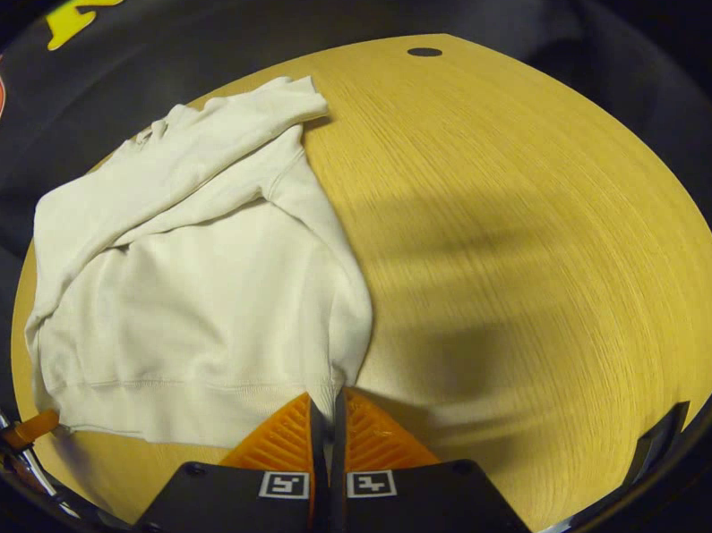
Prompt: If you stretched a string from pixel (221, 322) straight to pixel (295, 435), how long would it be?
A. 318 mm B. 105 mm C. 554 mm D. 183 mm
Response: B

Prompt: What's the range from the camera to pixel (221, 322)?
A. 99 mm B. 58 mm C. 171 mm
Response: C

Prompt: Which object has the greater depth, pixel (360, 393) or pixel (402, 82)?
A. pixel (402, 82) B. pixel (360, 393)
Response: A

